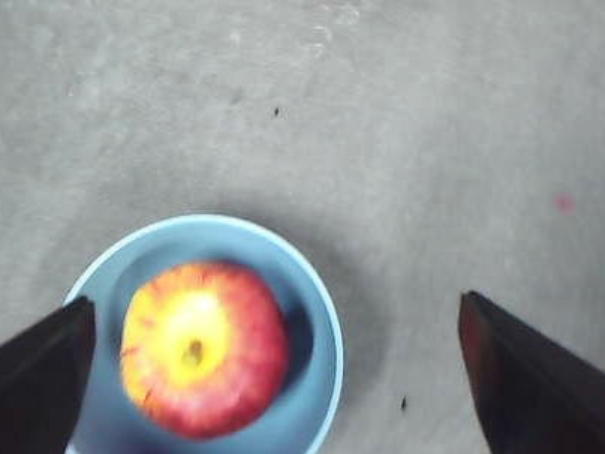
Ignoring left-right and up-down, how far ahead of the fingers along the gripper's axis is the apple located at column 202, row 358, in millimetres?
115 mm
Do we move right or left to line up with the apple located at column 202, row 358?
left
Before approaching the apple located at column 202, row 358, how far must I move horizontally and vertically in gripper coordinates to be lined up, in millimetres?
30 mm left / 99 mm down
